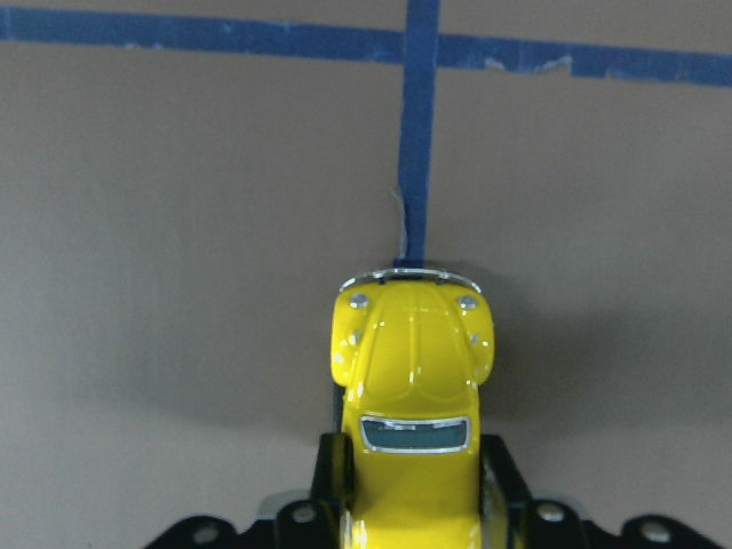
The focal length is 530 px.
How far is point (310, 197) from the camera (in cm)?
16.6
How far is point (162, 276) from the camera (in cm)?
16.8
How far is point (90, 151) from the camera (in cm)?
16.2
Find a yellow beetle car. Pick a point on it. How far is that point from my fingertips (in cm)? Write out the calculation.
Where the fingertips would meet: at (410, 466), depth ≈ 16.0 cm
Yellow beetle car: at (413, 343), depth ≈ 14.2 cm
Forward = object depth − fingertip depth = 14.2 − 16.0 = -1.8 cm
Right of the fingertips ≈ -0.1 cm
Down from the fingertips ≈ -3.9 cm
Distance = √(forward² + right² + down²) = √((-1.8)² + (-0.1)² + (-3.9)²) = 4.3 cm
